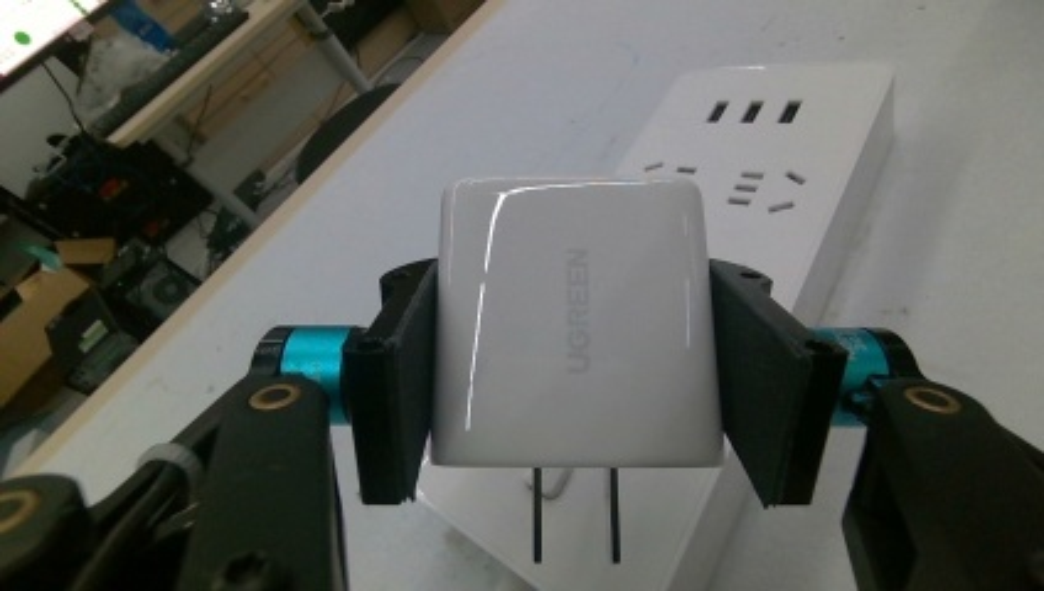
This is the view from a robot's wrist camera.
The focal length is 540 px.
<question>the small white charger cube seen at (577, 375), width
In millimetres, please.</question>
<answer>Approximately 40 millimetres.</answer>
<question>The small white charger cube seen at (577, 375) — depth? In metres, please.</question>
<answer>Approximately 0.075 metres.</answer>
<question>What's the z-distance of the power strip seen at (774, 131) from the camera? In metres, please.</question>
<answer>Roughly 0.196 metres.</answer>
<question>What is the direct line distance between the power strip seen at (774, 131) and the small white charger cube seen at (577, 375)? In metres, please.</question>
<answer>That's roughly 0.164 metres.</answer>
